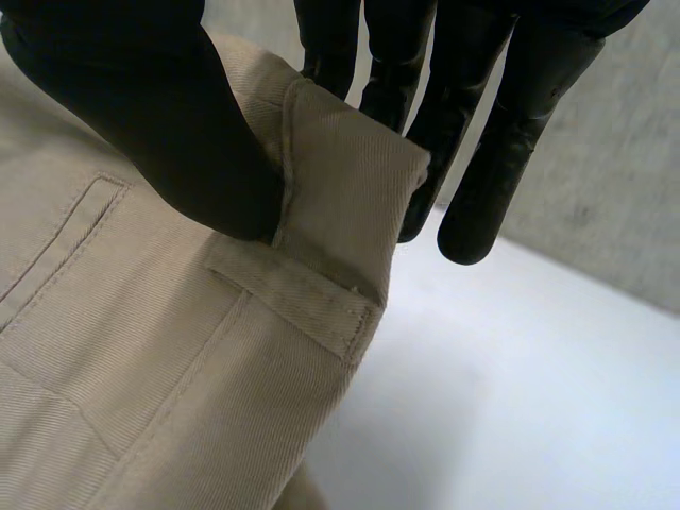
How do point (614, 436) and point (593, 120) compare, which is closer to the camera?

Point (614, 436), by the look of it.

More than 28 cm between the camera and point (445, 369)?

yes

depth of point (541, 182)
No need to be exact.

I'd estimate 56 cm.

How much larger is the depth of point (568, 167) than that of point (557, 429)? No need to be exact.

About 16 cm further away.

distance camera point (533, 208)
No need to be exact.

The depth is 58 cm.

